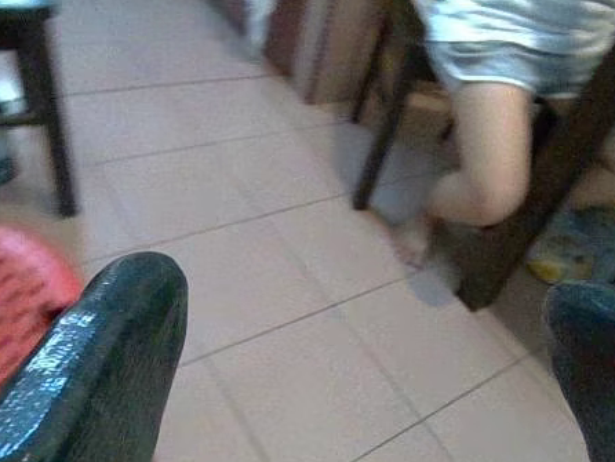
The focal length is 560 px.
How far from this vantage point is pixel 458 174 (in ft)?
3.374

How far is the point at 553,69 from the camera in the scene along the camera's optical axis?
966mm

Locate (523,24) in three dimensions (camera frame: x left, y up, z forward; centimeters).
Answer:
(-36.3, 34.8, 94.4)

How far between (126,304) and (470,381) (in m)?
1.035

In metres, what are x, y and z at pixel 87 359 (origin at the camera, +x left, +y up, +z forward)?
(0.026, -0.015, 0.067)

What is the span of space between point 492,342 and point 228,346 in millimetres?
526

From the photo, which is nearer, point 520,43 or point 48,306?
point 48,306

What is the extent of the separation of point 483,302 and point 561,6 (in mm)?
567

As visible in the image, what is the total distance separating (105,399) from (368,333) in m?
1.007

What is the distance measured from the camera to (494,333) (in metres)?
1.123

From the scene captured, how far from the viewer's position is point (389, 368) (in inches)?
39.47

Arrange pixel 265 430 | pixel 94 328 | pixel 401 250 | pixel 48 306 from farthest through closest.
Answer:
1. pixel 401 250
2. pixel 265 430
3. pixel 48 306
4. pixel 94 328

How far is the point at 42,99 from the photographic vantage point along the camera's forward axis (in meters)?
0.920

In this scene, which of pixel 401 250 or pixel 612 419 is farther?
pixel 401 250

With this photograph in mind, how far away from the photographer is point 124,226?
1.102 meters

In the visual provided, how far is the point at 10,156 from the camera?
3.542ft

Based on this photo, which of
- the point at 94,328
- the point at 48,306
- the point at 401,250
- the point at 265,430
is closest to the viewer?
the point at 94,328

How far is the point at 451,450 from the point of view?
0.916 metres

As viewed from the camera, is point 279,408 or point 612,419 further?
point 279,408

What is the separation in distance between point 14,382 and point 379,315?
104.8cm

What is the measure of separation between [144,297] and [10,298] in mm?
396

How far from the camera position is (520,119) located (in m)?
0.934

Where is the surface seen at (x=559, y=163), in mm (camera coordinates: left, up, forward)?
(-416, 112, 917)
